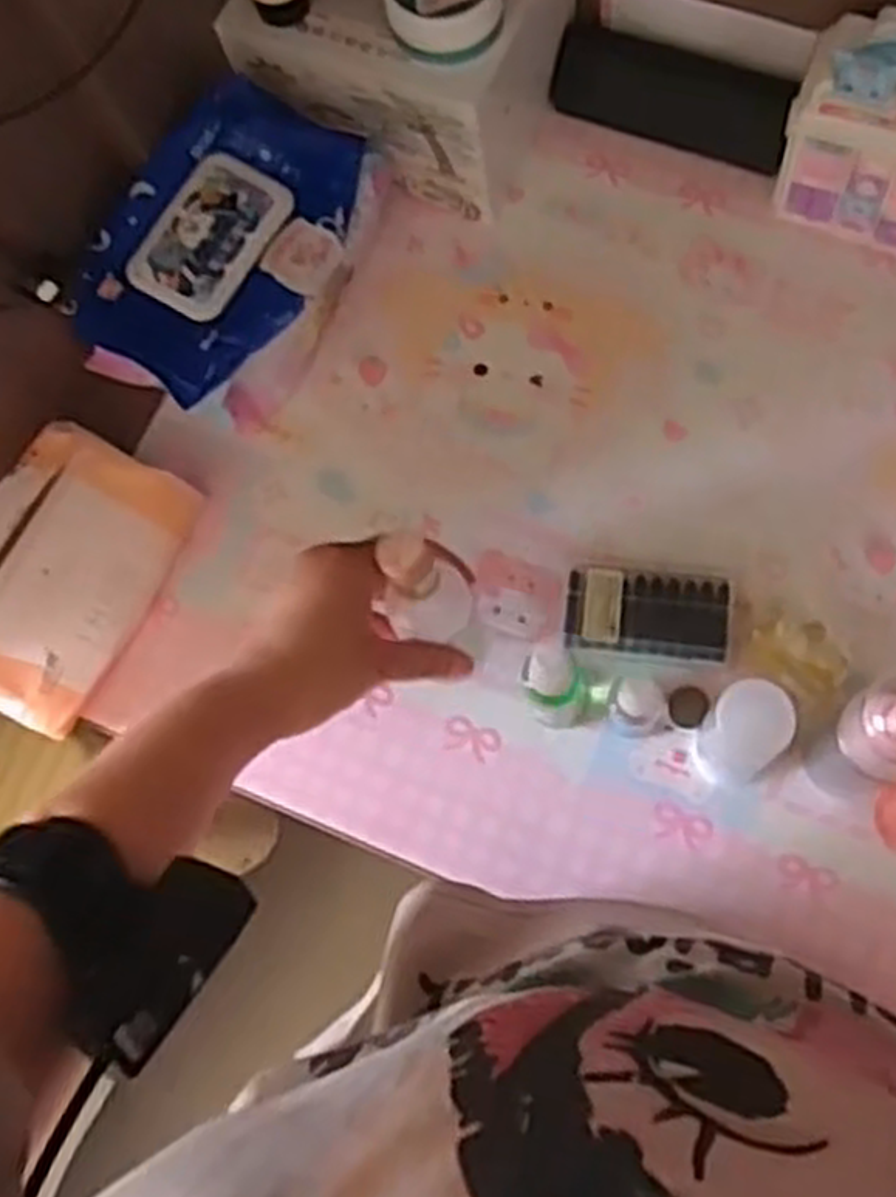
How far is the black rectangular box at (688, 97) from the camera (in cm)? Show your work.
Opposite edges: (555, 58), (785, 129)
True size ≈ 16.4 cm
Apparent size = √((785 - 555)² + (129 - 58)²) = 241 px
Focal length ≈ 1160 px
Depth = focal length × true size / apparent size = 1160 × 16.4 / 241 = 78.9 cm
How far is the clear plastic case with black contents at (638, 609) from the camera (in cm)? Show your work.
Opposite edges: (565, 605), (730, 622)
True size ≈ 9.6 cm
Apparent size = √((730 - 565)² + (622 - 605)²) = 166 px
Depth = focal length × true size / apparent size = 1160 × 9.6 / 166 = 67.1 cm
